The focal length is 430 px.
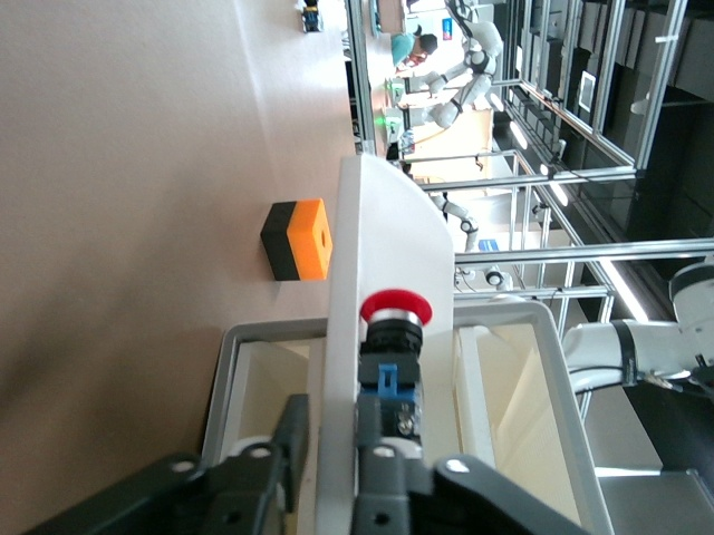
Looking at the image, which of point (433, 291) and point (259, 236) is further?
point (259, 236)

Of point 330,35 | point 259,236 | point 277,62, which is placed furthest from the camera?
point 330,35

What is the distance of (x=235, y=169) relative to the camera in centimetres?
44.6

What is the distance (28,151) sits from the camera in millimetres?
207

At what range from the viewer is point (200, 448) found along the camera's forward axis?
0.348m

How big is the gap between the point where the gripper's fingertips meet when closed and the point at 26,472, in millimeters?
150

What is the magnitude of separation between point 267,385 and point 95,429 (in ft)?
0.625

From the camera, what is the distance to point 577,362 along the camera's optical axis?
70.4 cm

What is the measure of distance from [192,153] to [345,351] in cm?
27.3

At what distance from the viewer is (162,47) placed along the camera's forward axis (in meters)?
0.323

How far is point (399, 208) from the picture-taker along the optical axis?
0.253 m

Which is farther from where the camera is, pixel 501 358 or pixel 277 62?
pixel 277 62

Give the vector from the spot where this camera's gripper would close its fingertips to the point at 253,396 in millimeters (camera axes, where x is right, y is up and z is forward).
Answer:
(-86, -50, 225)

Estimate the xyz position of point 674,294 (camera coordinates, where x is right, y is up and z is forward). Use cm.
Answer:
(49.6, -3.5, 67.6)

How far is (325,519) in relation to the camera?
5.32 inches

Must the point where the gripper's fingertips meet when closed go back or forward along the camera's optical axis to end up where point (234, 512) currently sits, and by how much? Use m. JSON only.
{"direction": "back", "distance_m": 0.074}

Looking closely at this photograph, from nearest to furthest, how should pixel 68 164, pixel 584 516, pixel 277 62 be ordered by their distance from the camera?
pixel 68 164, pixel 584 516, pixel 277 62

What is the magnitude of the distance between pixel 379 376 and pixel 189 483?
0.095m

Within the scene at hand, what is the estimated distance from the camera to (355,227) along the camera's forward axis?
0.621 ft

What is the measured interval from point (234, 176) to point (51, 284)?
250 mm

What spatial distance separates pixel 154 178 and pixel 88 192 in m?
0.067

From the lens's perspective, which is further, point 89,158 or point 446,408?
point 446,408

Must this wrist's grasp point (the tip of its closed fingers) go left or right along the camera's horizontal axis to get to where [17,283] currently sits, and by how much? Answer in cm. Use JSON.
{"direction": "left", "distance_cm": 14.8}

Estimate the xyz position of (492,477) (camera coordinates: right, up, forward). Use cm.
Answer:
(3.3, -5.2, 10.8)

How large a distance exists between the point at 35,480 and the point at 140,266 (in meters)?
0.132

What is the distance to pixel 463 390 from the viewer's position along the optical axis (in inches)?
13.72

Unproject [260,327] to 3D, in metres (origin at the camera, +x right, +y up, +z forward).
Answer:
(-0.092, -0.050, 0.397)
